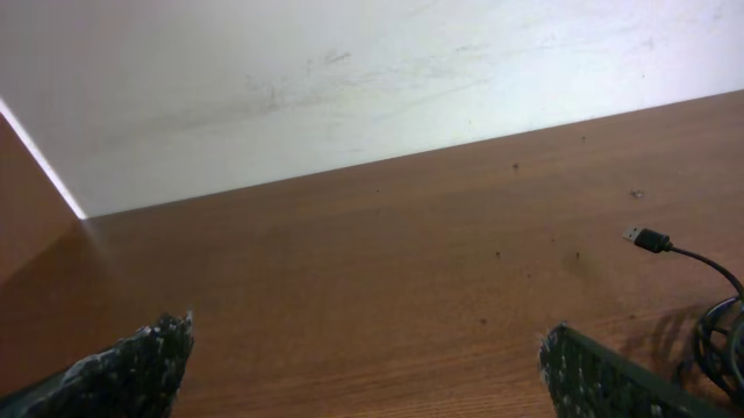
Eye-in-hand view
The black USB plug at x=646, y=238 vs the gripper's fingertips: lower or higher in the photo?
higher
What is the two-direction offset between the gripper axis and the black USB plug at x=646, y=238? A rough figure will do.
0.21 m to the right; 0.07 m down
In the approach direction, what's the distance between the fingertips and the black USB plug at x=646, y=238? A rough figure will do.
~0.17 m
